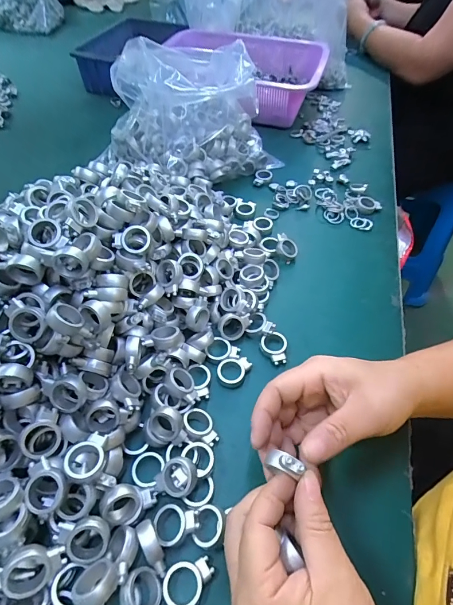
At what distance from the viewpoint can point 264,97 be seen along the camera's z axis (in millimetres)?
566

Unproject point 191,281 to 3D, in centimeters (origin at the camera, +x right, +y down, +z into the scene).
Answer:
(-3.3, -2.0, 33.6)

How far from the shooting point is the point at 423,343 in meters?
1.181

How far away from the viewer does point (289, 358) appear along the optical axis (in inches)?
13.36

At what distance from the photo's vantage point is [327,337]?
358 millimetres

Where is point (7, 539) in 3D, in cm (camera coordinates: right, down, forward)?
(-13.2, 14.3, 21.0)

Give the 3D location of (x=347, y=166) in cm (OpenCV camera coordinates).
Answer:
(18.8, -21.1, 54.3)

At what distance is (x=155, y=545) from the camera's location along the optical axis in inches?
9.17

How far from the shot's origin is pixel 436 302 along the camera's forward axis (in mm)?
1242

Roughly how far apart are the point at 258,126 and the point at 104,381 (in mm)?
530

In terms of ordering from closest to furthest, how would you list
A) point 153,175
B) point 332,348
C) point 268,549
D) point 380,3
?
point 268,549 → point 332,348 → point 153,175 → point 380,3

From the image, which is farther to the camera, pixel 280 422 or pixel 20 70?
pixel 20 70

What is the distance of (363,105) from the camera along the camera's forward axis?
2.050 feet

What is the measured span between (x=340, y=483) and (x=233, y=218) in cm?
32.7

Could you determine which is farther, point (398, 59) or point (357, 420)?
point (398, 59)

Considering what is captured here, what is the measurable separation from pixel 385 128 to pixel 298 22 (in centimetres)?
37.6

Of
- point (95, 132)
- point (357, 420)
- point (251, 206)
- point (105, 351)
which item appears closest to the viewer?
point (357, 420)

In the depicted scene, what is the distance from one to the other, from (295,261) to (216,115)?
0.252 meters

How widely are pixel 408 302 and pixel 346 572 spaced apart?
4.055 ft

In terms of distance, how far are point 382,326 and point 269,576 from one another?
263 mm

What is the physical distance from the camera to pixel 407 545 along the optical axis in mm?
250

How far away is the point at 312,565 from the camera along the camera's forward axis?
181 mm

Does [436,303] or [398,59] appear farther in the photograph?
[436,303]
